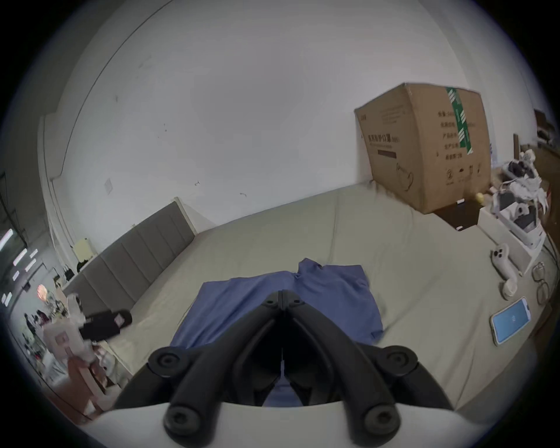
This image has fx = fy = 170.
Input: I want to know how far the spot at (348, 219) is from the camera. I need it in inches. Digits only.
Output: 27
Input: Identify whichever of the spot at (320, 233) and the spot at (367, 288) lies farther from the camera.
Output: spot at (320, 233)
Input: is the spot at (362, 156) more distant from the lens than the spot at (394, 197)
Yes or no?
Output: Yes
Input: Now determine: the spot at (302, 239) or the spot at (169, 116), which is farther from the camera?
Output: spot at (169, 116)
